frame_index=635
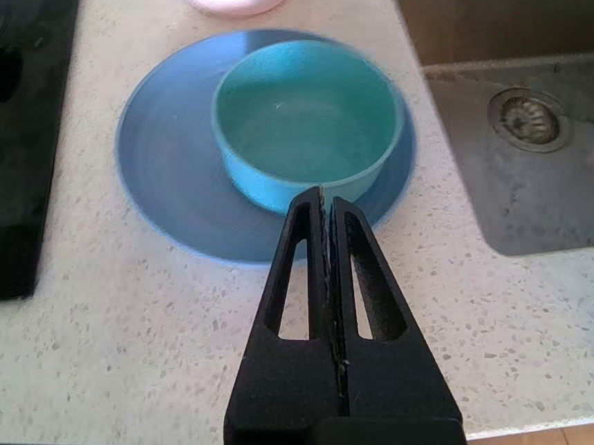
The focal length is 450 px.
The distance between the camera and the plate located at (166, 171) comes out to 31 cm.
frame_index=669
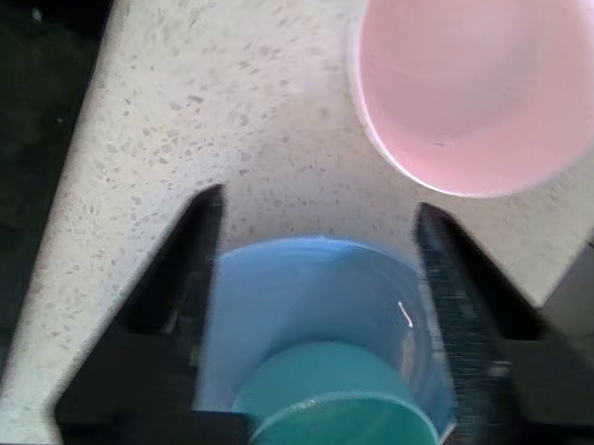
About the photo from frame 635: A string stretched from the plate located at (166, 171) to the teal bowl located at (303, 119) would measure 10 cm.
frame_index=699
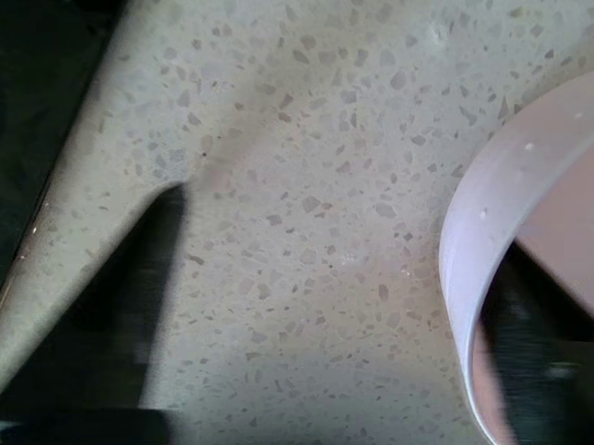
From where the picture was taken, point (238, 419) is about 16 cm away.
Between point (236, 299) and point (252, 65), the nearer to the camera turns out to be point (252, 65).
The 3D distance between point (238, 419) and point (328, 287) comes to 6 cm.
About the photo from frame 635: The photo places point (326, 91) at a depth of 32 cm.
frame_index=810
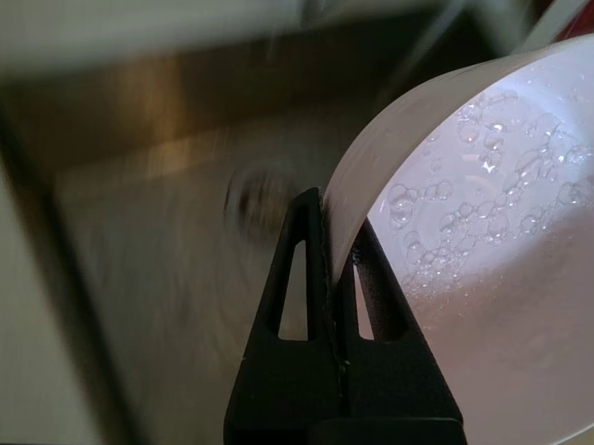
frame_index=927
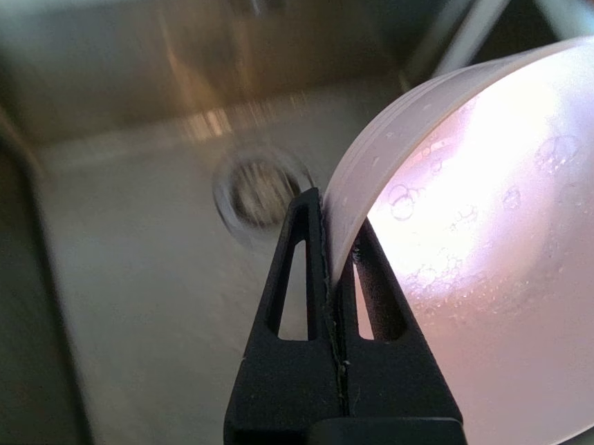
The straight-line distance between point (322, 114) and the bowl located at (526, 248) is 43 cm.
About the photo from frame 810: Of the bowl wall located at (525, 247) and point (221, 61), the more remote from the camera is point (221, 61).
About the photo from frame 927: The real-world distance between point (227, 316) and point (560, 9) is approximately 42 cm.
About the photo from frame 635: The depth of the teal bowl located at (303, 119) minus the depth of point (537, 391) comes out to 7 cm.
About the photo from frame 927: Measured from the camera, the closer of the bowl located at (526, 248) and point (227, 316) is the bowl located at (526, 248).
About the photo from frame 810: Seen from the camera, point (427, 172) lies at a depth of 17 cm.
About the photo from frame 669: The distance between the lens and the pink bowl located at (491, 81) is 24 cm.
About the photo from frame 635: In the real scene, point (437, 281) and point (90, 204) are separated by 24 cm, point to point.
